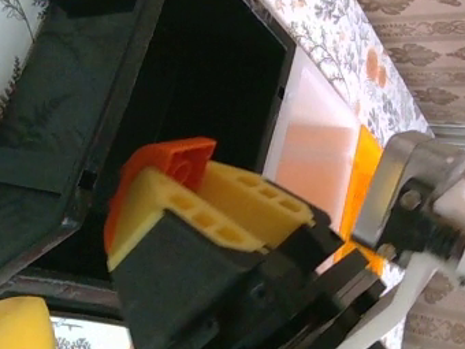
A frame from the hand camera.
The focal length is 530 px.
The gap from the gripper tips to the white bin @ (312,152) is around 33 cm.
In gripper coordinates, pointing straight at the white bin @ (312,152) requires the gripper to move down.
